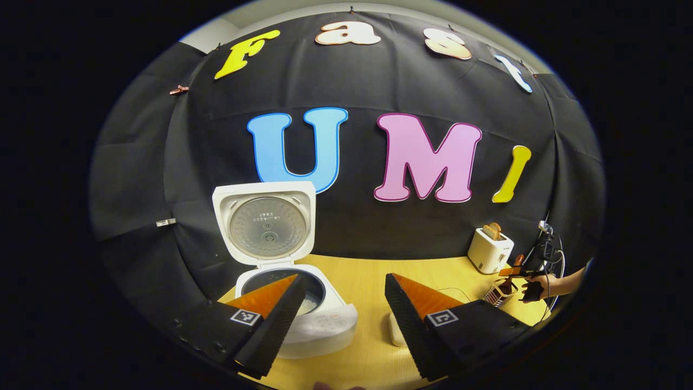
Say the depth of the surface at (421, 278). Use cm. No need to be exact. Tell me briefly.
The depth at the surface at (421, 278) is 57 cm.

Say the depth of the surface at (366, 200). Use cm. No need to be exact. Tell me briefly.
The depth at the surface at (366, 200) is 57 cm.

Say the depth of the surface at (229, 236). Use cm. No need to be exact. Tell me briefly.
The depth at the surface at (229, 236) is 34 cm.

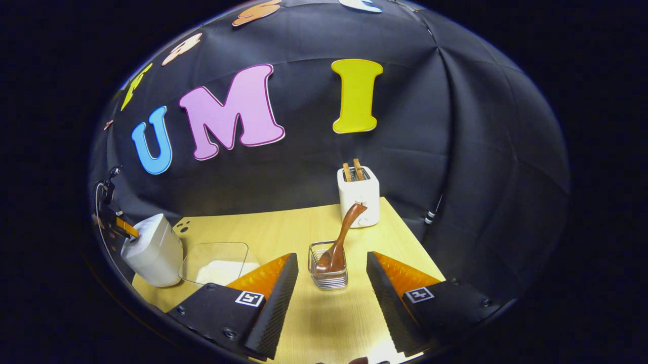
Say the depth of the surface at (448, 263). Use cm. No need to be exact. Tell me briefly.
The depth at the surface at (448, 263) is 48 cm.

Say the depth of the surface at (434, 173). Use cm. No need to be exact. Tell me briefly.
The depth at the surface at (434, 173) is 55 cm.

Say the depth of the surface at (385, 187). Use cm. No need to be exact. Tell me briefly.
The depth at the surface at (385, 187) is 66 cm.

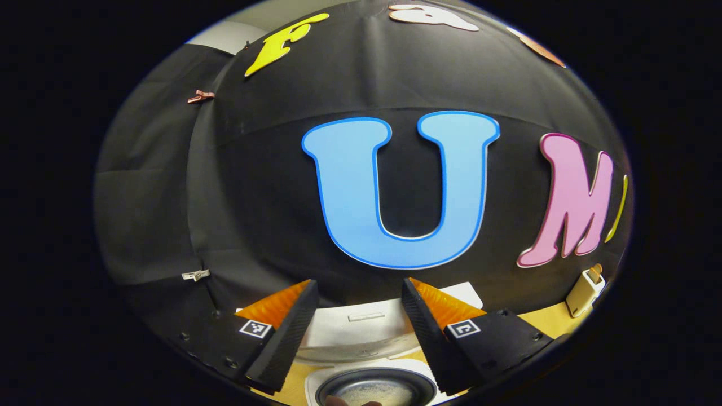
Say the depth of the surface at (479, 224). Use cm. No need to be exact. Tell me briefly.
The depth at the surface at (479, 224) is 27 cm.

Say the depth of the surface at (384, 194). Use cm. No need to be exact. Tell me briefly.
The depth at the surface at (384, 194) is 31 cm.

Say the depth of the surface at (305, 77). Use cm. No need to be exact. Tell me briefly.
The depth at the surface at (305, 77) is 29 cm.

